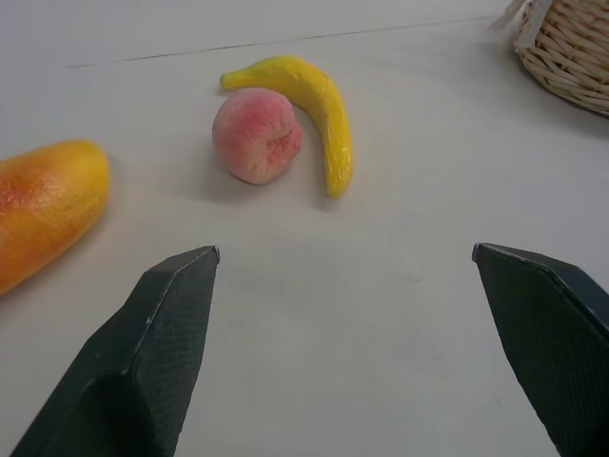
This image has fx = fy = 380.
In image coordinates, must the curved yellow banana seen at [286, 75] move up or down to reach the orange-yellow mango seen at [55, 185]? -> Down.
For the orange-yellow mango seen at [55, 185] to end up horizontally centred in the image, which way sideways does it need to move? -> Right.
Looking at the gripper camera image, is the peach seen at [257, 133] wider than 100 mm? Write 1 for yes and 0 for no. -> 0
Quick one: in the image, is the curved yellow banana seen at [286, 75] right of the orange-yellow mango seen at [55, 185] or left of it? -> Right.
